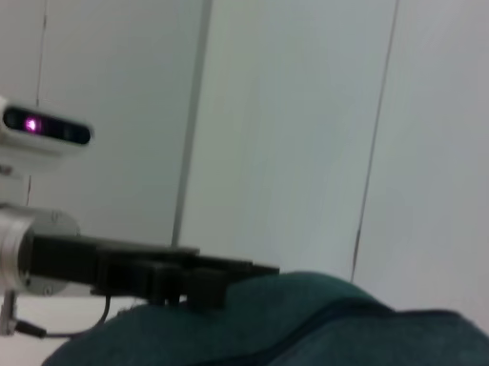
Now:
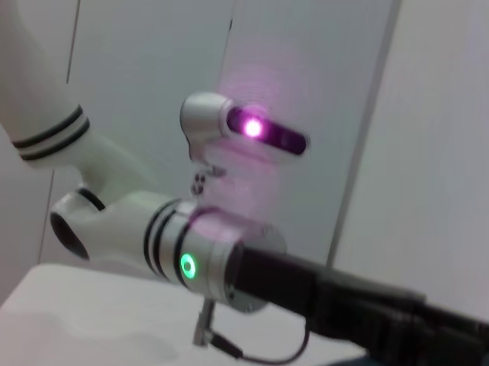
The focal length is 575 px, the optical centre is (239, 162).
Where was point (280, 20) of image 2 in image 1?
[96, 13]
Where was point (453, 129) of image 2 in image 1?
[263, 108]
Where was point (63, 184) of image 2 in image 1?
out of view
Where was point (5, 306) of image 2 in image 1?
out of view
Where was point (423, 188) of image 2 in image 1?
[245, 165]
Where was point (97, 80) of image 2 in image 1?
out of view
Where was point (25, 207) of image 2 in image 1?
out of view
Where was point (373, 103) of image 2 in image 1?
[197, 90]
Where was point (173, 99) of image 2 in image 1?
out of view
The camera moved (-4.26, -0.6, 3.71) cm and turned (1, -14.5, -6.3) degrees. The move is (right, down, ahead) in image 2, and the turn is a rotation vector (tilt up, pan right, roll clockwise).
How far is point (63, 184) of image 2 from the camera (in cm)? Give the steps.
In image 1: out of view, so can't triangulate
Estimated depth ~ 151.7 cm
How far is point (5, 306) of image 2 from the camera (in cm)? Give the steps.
In image 1: out of view, so can't triangulate
Estimated depth ~ 62.0 cm
